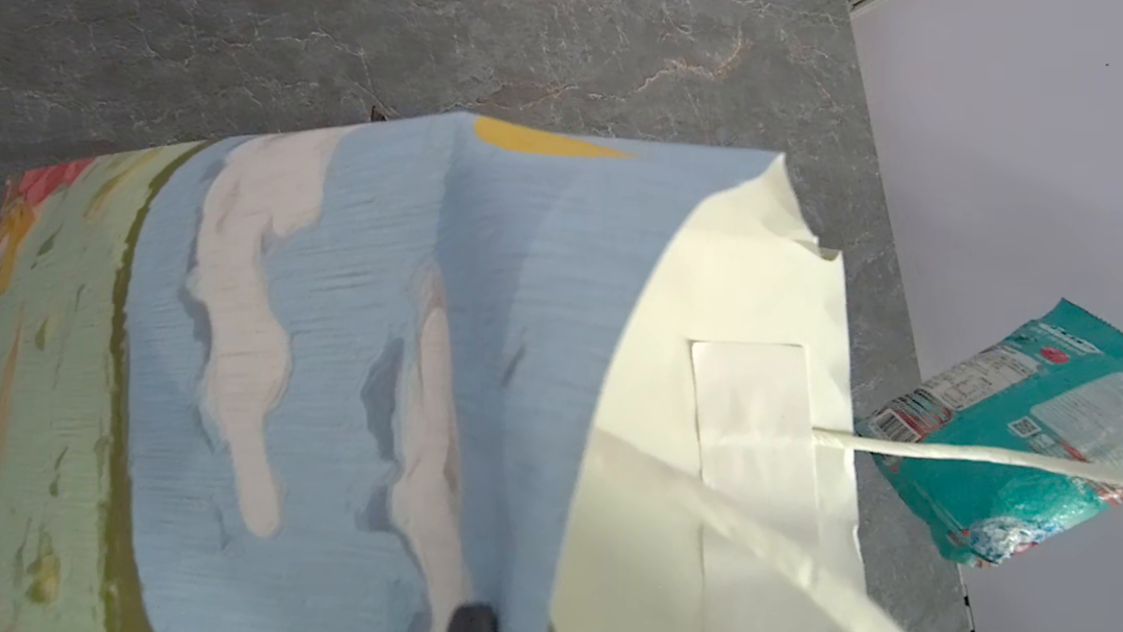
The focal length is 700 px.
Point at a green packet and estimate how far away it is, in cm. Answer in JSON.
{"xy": [1066, 390], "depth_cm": 37.6}
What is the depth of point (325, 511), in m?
0.122
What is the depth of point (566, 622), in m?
0.149
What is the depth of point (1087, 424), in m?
0.358
